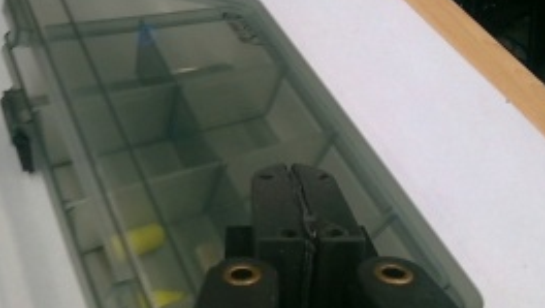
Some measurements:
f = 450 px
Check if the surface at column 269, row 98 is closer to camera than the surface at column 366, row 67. Yes.
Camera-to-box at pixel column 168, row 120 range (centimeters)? About 22.2 cm.
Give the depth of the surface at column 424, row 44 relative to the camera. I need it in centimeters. About 37.3 cm.
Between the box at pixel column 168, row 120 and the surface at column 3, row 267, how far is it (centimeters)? About 9.8 cm.
